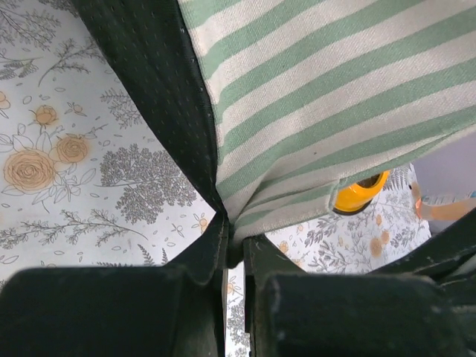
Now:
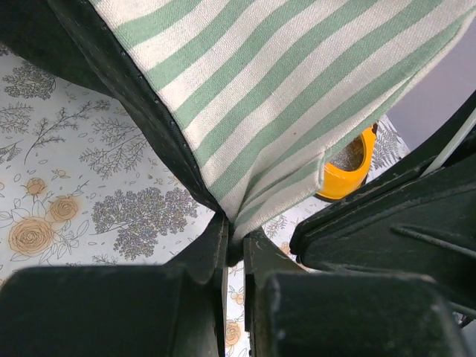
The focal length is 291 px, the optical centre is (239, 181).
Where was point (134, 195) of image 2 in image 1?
[150, 155]
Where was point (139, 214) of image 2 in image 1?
[150, 176]
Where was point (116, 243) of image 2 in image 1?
[119, 201]
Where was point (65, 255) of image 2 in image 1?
[63, 201]
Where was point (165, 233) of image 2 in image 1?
[172, 203]
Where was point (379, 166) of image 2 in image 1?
[387, 188]
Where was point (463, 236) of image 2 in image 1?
out of view
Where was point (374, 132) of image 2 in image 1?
hidden
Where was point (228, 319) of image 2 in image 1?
hidden
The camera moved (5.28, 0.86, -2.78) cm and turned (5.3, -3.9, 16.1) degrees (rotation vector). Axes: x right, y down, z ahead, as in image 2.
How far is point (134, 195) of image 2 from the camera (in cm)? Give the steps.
Same point in image 1: (150, 155)
Lens distortion: small
With the camera's turn undone = (150, 155) rotated by (-5.3, 3.9, -16.1) degrees = (171, 204)
Parallax in x = 171 - 134 = 37 px
Pixels from centre = 171 - 239 = -68 px
Depth = (focal length * move right - pixels from centre * move ahead) / parallax = (291 * 5.28 - (-68) * (-2.78)) / 37 = (1536.48 - 189.04) / 37 = 1347.44 / 37 = 36.4 cm
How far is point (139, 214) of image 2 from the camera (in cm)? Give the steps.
Same point in image 1: (150, 176)
Lens distortion: small
With the camera's turn undone = (150, 176) rotated by (-5.3, 3.9, -16.1) degrees = (176, 224)
Parallax in x = 176 - 139 = 37 px
Pixels from centre = 176 - 239 = -63 px
Depth = (focal length * move right - pixels from centre * move ahead) / parallax = (291 * 5.28 - (-63) * (-2.78)) / 37 = (1536.48 - 175.14) / 37 = 1361.34 / 37 = 36.8 cm
